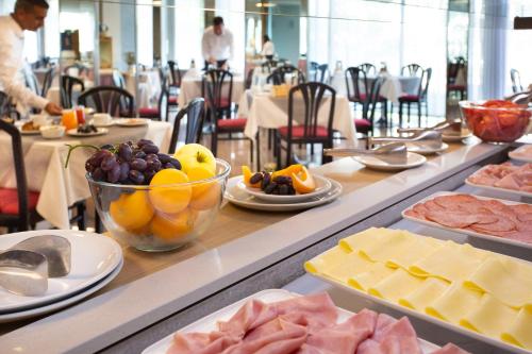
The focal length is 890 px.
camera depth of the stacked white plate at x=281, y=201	2.0 m
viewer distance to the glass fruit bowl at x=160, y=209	1.7 m
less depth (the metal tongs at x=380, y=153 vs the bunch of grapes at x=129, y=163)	the bunch of grapes
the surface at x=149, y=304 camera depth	1.5 m
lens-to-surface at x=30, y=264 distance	1.5 m
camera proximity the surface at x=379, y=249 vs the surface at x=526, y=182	the surface at x=379, y=249
